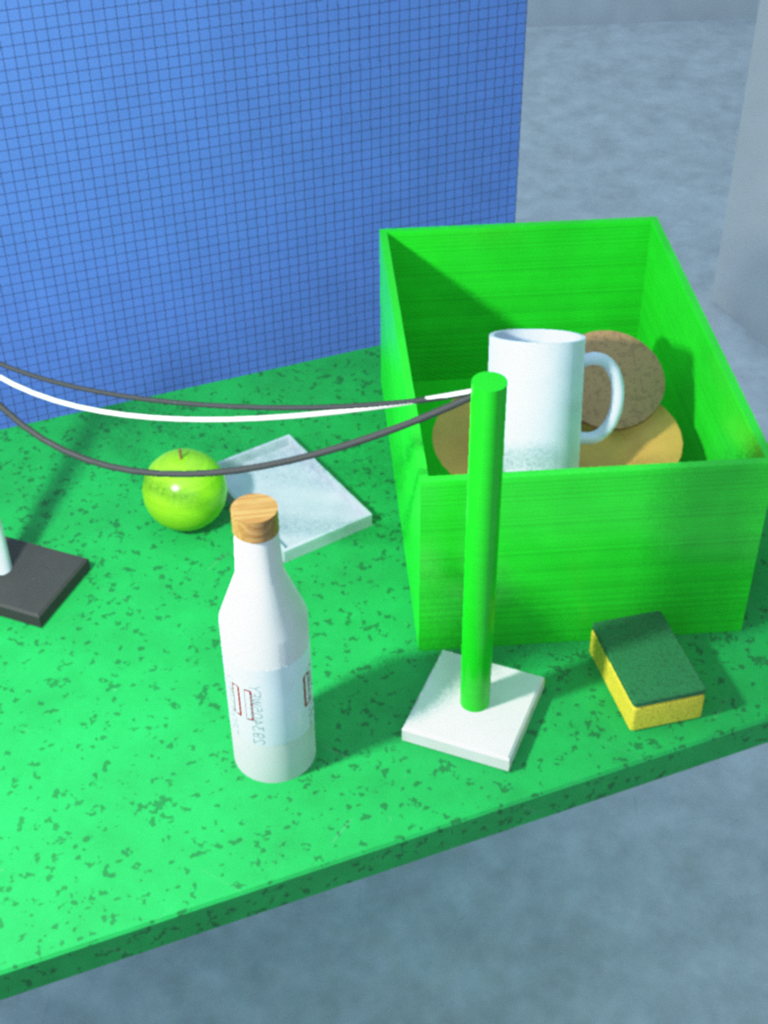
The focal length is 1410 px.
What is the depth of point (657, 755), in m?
1.033
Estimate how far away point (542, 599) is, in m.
1.093
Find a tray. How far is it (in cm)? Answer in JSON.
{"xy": [298, 497], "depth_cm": 126.4}
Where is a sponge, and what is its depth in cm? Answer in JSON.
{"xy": [646, 670], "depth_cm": 105.5}
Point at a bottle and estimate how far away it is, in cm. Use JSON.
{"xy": [266, 651], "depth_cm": 93.1}
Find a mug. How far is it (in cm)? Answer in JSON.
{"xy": [548, 396], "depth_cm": 108.4}
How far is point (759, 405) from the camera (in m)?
2.421
